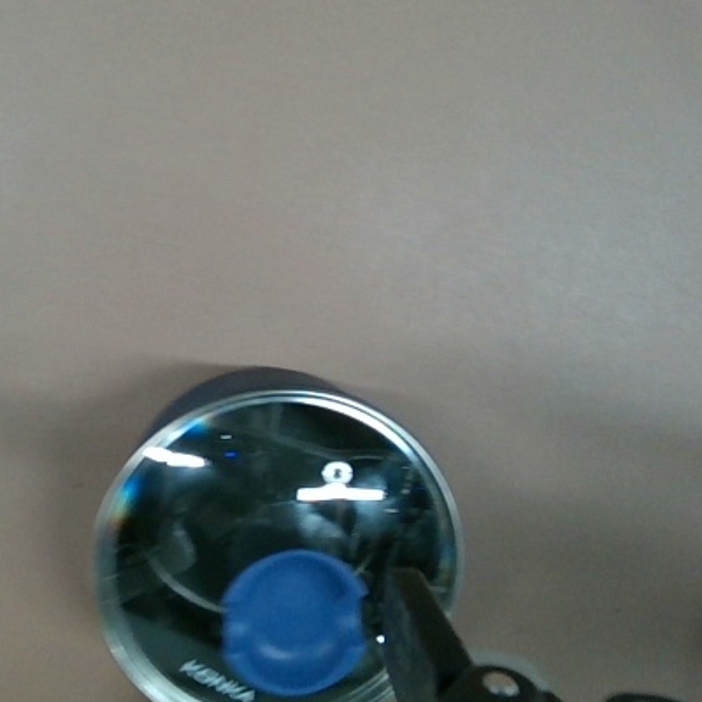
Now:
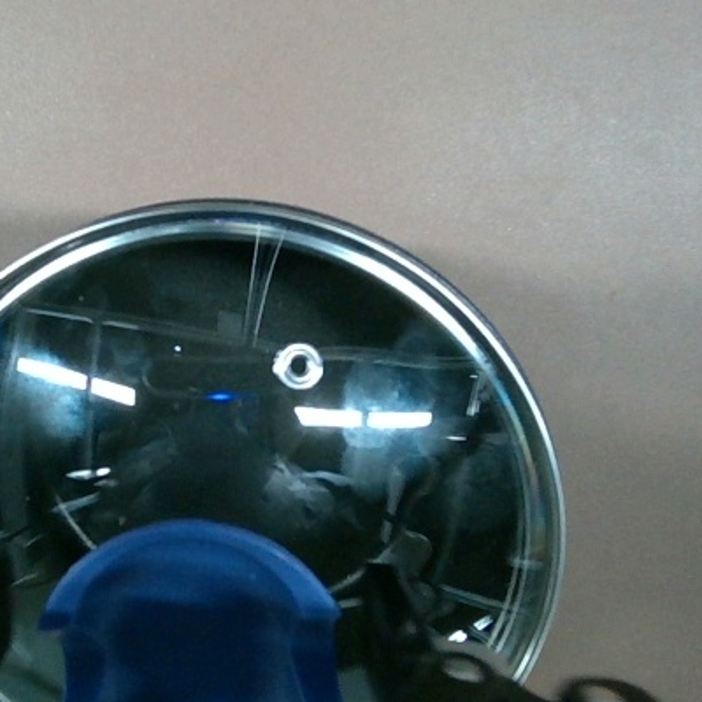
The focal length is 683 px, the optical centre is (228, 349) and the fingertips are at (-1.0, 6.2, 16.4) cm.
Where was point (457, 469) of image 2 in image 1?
[409, 535]
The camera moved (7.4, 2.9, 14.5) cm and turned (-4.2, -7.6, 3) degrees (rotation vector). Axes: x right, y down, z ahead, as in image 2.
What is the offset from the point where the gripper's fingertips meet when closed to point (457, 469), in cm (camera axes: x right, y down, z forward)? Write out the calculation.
In image 1: (409, 535)
Lens distortion: small
Without the rotation = (409, 535) rotated by (4.2, 7.6, -3) degrees = (515, 477)
Disparity in x = 515 - 457 = 58 px
Pixels from centre = 515 - 228 = 287 px
Depth = (focal length × move right - pixels from centre × move ahead) / disparity = (683 × 7.4 - 287 × 14.5) / 58 = (5054.2 - 4161.5) / 58 = 892.7 / 58 = 15.4 cm
Right of the camera = (x - centre x) × depth / focal length = (457 - 228) × 15.4 / 683 = 5.2 cm
Down from the camera = (y - centre y) × depth / focal length = (469 - 349) × 15.4 / 683 = 2.7 cm
From the fingertips = (right, down, depth) - fingertips = (5.2, 2.7, 15.4) - (-1.0, 6.2, 16.4) = (6.2, -3.5, -1.0) cm
If I closed now, would that point be between the fingertips? no
